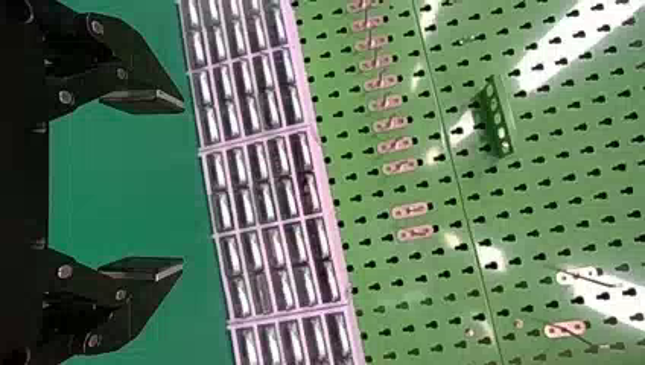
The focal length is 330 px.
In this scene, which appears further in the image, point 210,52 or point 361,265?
point 361,265

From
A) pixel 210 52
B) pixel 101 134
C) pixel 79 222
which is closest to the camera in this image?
pixel 79 222

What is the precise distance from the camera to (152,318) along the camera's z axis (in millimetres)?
434

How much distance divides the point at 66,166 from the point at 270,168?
1.051 feet

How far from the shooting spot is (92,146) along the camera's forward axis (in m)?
0.384

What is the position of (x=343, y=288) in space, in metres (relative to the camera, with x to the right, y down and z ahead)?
(0.034, 0.185, 0.591)

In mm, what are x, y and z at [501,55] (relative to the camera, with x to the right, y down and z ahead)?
(396, -291, 729)

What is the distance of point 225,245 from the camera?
615mm

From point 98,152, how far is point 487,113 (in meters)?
0.719

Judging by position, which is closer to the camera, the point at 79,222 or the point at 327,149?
the point at 79,222

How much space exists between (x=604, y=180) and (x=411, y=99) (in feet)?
1.428

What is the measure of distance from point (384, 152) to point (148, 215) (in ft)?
1.615

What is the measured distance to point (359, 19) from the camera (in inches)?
30.72

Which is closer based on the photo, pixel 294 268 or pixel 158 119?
pixel 158 119

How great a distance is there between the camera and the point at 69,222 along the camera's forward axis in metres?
0.339

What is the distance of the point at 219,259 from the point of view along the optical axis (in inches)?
24.21

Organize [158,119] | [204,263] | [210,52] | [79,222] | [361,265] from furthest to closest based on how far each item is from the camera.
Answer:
[361,265]
[210,52]
[204,263]
[158,119]
[79,222]

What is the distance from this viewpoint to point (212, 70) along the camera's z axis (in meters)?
0.653

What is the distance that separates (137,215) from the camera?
44.1 centimetres

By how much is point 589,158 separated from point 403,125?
1.289ft

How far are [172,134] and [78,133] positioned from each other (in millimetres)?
198

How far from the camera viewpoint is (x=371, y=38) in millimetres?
772

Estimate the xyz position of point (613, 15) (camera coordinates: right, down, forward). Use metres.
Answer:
(0.626, -0.367, 0.703)
